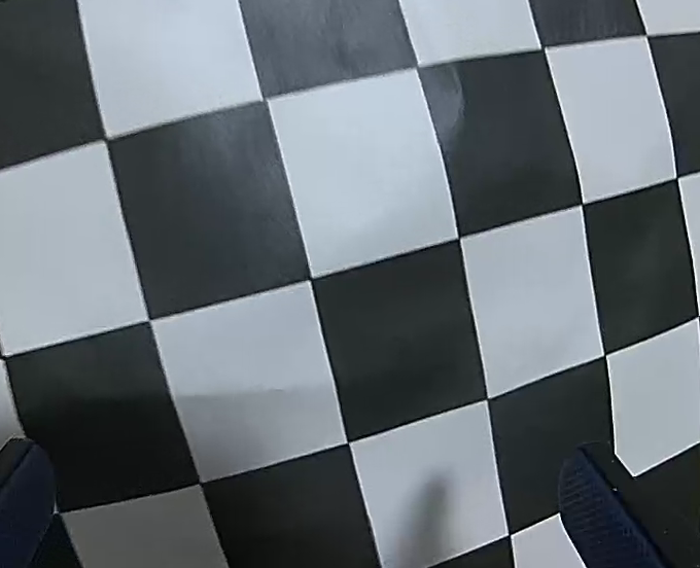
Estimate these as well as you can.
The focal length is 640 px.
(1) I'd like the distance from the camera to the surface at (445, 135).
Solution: That's 13 cm.
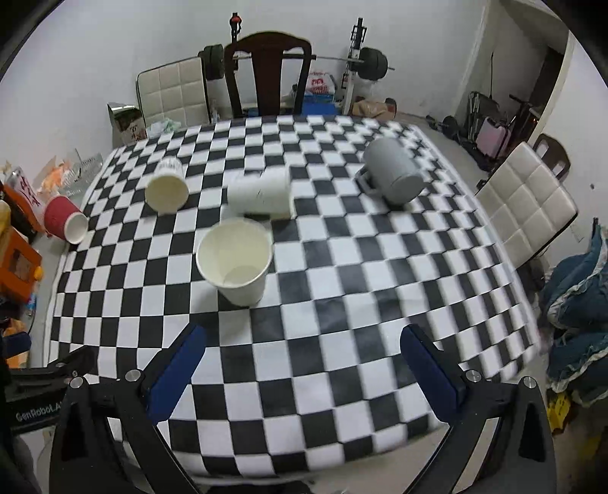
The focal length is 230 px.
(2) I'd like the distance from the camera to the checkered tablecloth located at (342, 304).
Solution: That's 28 cm.
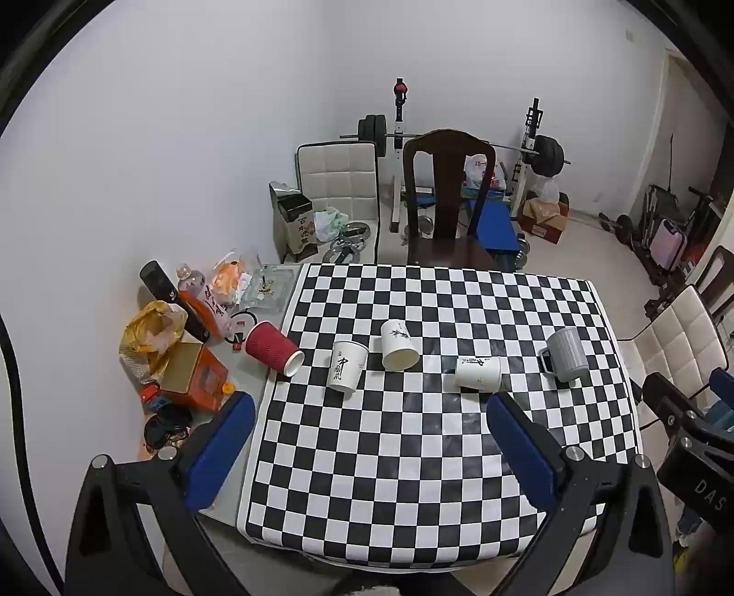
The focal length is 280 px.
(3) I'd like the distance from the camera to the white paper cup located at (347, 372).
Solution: That's 51 cm.
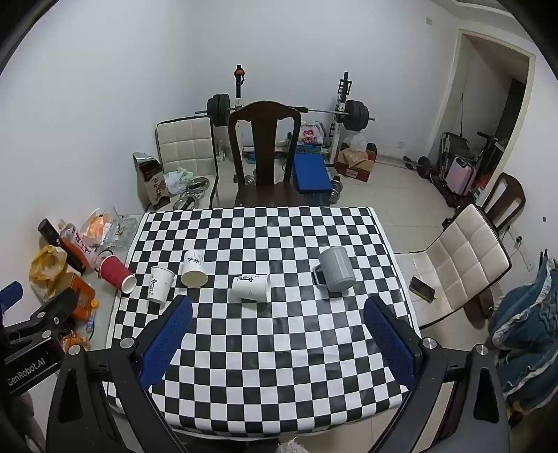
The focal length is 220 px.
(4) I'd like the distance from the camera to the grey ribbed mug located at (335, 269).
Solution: That's 52 cm.
